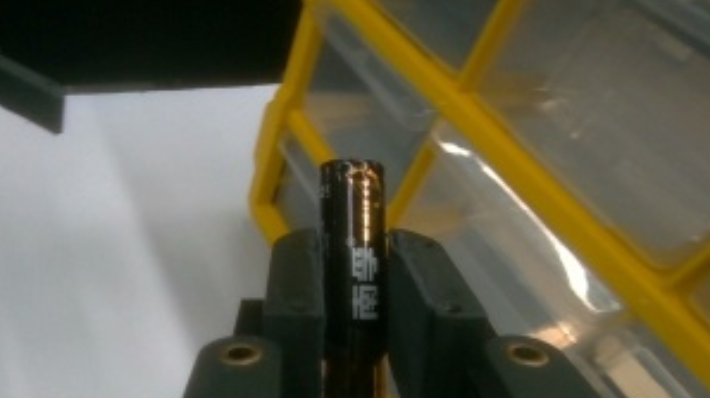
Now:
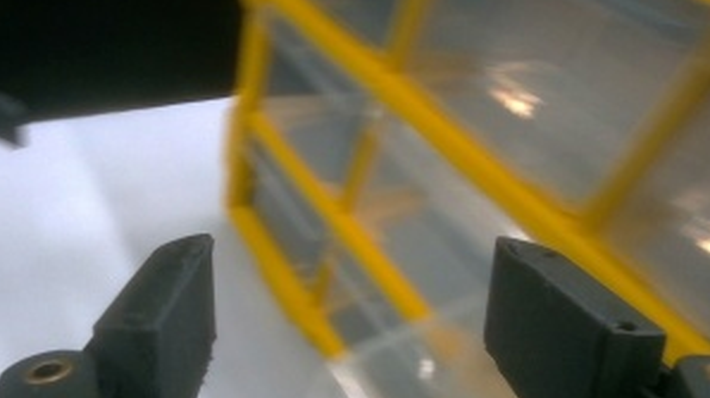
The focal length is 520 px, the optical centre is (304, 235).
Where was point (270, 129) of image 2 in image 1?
[310, 129]
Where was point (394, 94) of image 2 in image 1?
[461, 114]
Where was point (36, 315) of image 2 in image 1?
[51, 303]
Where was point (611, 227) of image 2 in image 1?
[699, 287]
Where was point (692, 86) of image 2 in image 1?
out of view
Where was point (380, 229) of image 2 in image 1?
hidden
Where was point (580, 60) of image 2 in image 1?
[686, 107]
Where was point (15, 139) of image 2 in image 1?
[51, 124]
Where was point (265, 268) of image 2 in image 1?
hidden
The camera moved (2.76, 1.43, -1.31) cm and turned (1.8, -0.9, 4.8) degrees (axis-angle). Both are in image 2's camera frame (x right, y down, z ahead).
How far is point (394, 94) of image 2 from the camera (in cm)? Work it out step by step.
Same point in image 1: (461, 114)
Lens distortion: small
Without the rotation = (461, 114) rotated by (-1.8, 0.9, -4.8) degrees = (459, 118)
Shift in x = 459 - 394 = 65 px
Pixels from centre = 459 - 304 = 155 px
Depth = (focal length · move right - pixels from centre · move ahead) / shift = (520 · 2.76 - 155 · (-1.31)) / 65 = (1435.2 - (-203.05)) / 65 = 1638.25 / 65 = 25.2 cm
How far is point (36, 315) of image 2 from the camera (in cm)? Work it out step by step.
Same point in image 1: (51, 303)
Lens distortion: small
Without the rotation = (51, 303) rotated by (-1.8, 0.9, -4.8) degrees = (67, 340)
Shift in x = 67 - 36 = 31 px
Pixels from centre = 67 - 304 = -237 px
Depth = (focal length · move right - pixels from centre · move ahead) / shift = (520 · 2.76 - (-237) · (-1.31)) / 31 = (1435.2 - 310.47) / 31 = 1124.73 / 31 = 36.3 cm
